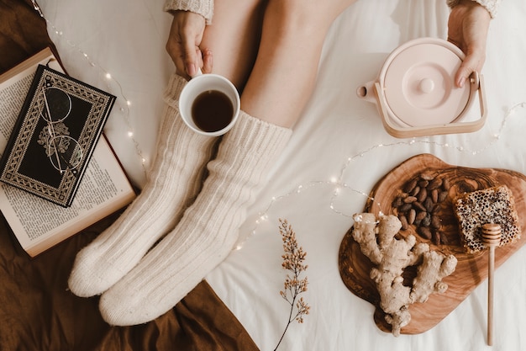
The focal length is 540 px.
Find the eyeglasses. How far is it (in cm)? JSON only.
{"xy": [59, 131], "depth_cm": 84.4}
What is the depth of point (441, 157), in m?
0.840
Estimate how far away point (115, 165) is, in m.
0.864
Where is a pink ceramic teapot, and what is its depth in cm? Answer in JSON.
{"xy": [425, 90], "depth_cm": 74.1}
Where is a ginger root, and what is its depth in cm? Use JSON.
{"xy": [396, 264], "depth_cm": 77.1}
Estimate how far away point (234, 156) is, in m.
0.798
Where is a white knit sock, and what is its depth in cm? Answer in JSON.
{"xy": [149, 204], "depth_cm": 82.9}
